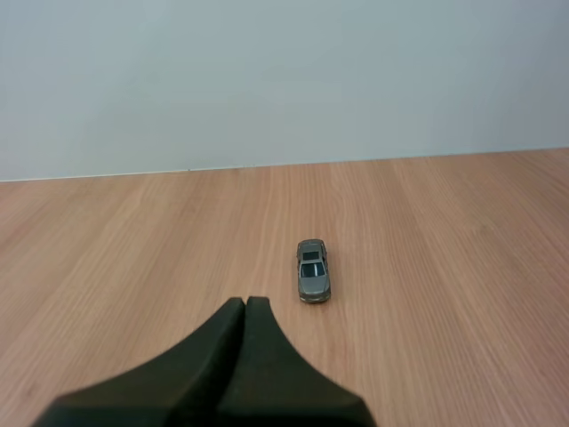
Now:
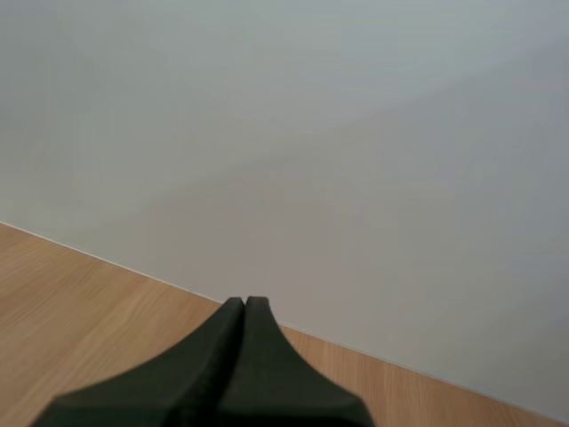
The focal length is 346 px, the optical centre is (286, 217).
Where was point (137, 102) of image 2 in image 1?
out of view
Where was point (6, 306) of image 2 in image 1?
[26, 230]
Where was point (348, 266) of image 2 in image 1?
[320, 72]
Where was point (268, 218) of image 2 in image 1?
[225, 55]
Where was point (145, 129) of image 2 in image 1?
[66, 11]
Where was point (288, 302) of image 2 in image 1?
[281, 139]
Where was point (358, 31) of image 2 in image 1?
out of view
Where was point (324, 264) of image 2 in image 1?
[297, 81]
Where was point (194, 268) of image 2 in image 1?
[182, 146]
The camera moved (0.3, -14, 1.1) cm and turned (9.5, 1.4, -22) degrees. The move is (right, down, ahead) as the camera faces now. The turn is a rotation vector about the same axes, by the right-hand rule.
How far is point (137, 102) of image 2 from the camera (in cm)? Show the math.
In image 1: out of view, so can't triangulate
Estimated depth: about 39.1 cm
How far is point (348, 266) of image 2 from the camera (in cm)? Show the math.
In image 1: (320, 72)
Lens distortion: small
Without the rotation = (320, 72) rotated by (-9.5, -1.4, 22) degrees = (349, 155)
Shift in y = 155 - 266 = -111 px
Pixels from centre = 155 - 217 = -62 px
Depth = (focal length * move down - pixels from centre * move ahead) / shift = (346 * (-14) - (-62) * 1.1) / (-111) = (-4844 - (-68.2)) / (-111) = -4775.8 / (-111) = 43.0 cm
